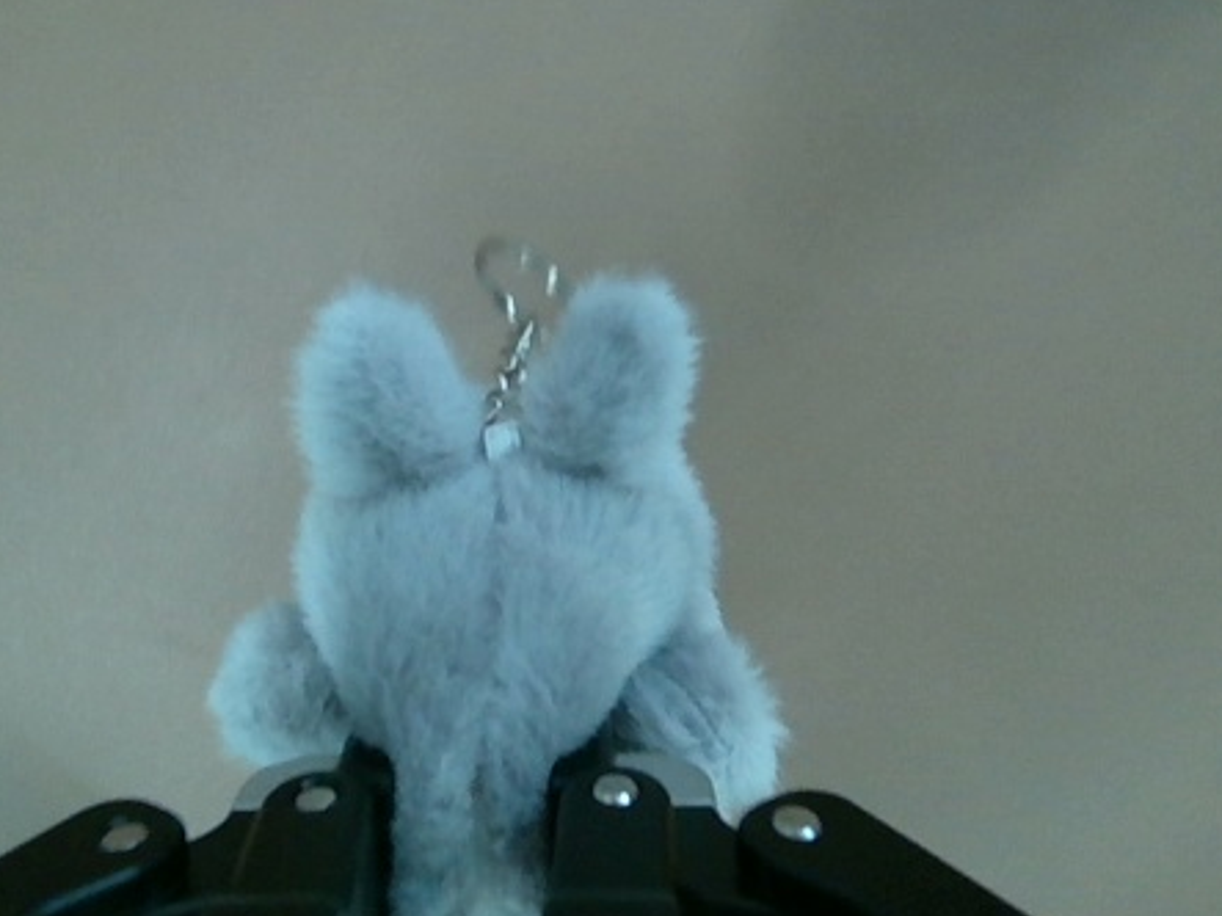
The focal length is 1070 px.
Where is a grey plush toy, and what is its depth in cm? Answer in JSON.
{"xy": [514, 602], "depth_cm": 13.9}
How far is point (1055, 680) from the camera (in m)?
0.368
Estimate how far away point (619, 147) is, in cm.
32.1
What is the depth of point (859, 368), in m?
0.337
